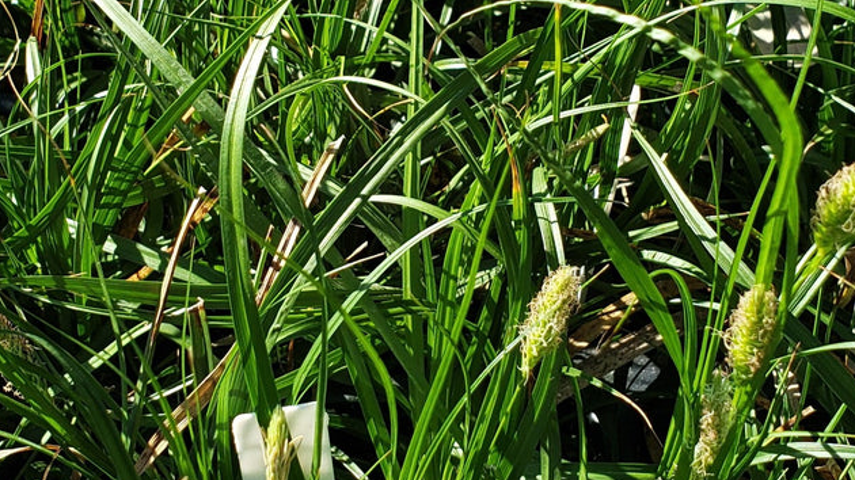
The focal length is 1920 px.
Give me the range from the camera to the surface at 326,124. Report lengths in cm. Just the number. 48.0
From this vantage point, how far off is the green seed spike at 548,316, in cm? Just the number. 33.0
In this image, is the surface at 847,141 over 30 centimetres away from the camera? Yes
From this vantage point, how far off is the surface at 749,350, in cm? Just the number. 32.2
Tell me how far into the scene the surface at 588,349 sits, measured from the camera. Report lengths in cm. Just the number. 48.0
